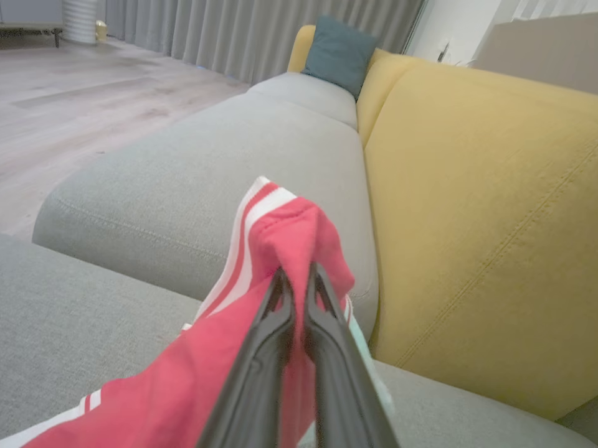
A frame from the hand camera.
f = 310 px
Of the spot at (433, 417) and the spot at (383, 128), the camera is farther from the spot at (383, 128).
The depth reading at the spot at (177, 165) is 22 inches.
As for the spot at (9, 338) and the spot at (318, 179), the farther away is the spot at (318, 179).
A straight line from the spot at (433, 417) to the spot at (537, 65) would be 42 inches long.
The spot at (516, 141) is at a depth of 14 inches.
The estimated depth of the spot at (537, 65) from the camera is 35 inches.
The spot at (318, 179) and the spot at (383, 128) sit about 20 inches from each other.
